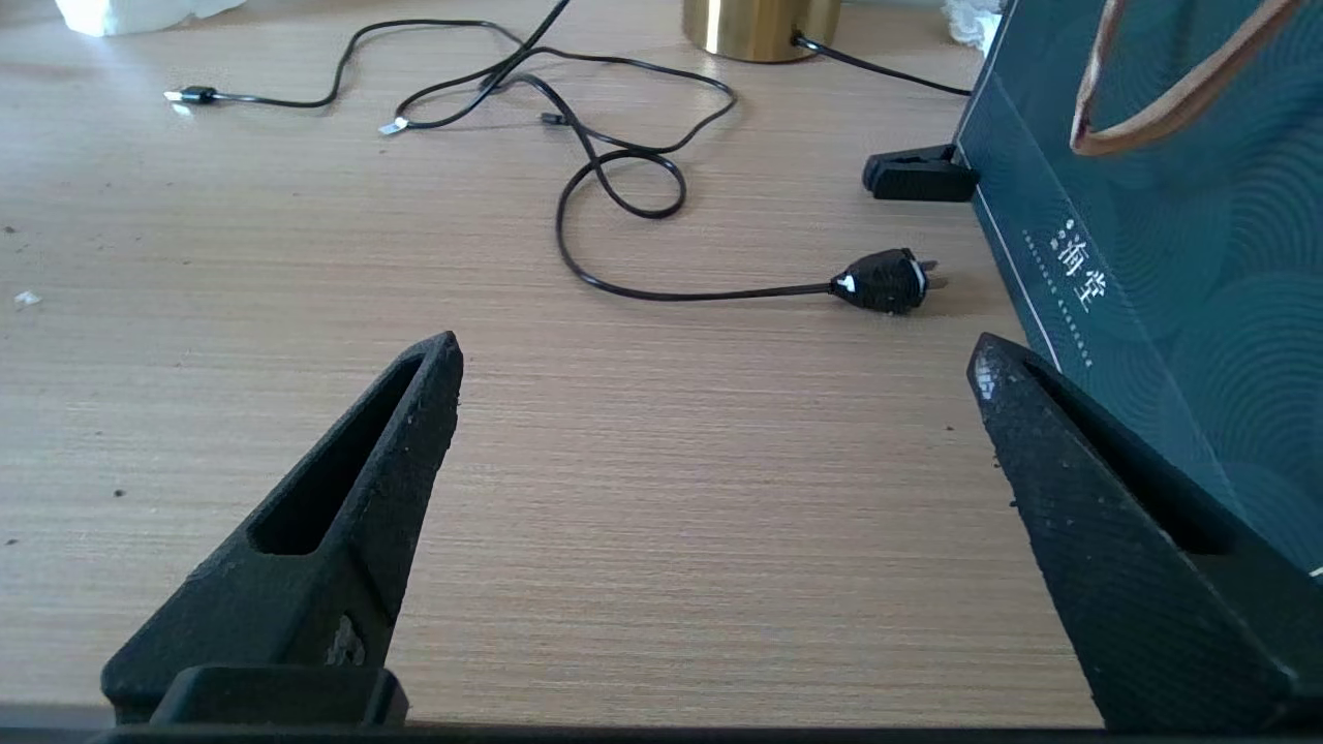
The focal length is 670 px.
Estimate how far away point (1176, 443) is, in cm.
24.8
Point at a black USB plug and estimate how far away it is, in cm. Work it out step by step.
Position in the image: (884, 285)
Endpoints: (871, 254), (901, 313)
Apparent size = √((901 − 871)² + (313 − 254)²) = 66 px
Real size ≈ 3.5 cm
Depth = focal length × real size / apparent size = 670 × 3.5 / 66 = 35.5 cm
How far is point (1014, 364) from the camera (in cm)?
10.6
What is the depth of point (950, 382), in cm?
32.9
